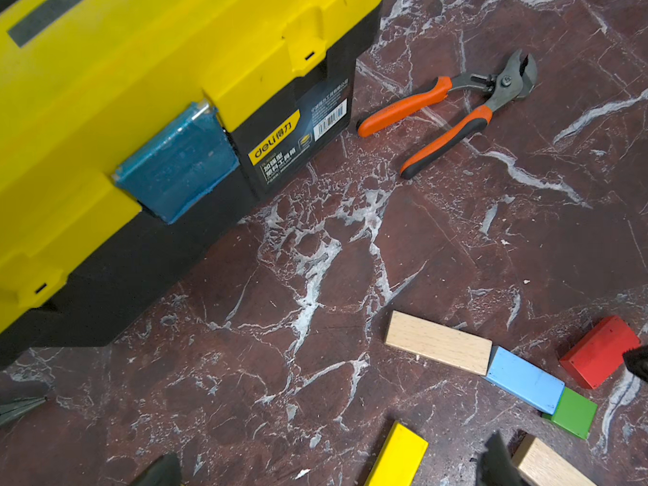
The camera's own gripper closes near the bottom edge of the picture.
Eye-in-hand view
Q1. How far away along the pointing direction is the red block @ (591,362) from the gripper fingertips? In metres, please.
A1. 0.158 metres

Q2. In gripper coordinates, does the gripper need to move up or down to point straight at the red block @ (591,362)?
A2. down

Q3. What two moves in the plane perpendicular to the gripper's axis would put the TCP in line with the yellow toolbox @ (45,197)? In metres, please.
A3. left by 0.140 metres, up by 0.051 metres

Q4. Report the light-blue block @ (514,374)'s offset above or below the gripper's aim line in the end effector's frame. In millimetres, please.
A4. down by 104 millimetres

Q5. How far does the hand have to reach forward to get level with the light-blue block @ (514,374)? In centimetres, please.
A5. 15.4 centimetres

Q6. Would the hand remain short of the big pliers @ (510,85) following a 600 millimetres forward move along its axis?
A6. no

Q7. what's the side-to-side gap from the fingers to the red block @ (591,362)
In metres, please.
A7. right by 0.229 metres

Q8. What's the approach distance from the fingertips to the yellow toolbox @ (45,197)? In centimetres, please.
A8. 10.0 centimetres

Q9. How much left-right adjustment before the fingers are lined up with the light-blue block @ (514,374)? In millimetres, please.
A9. right by 163 millimetres

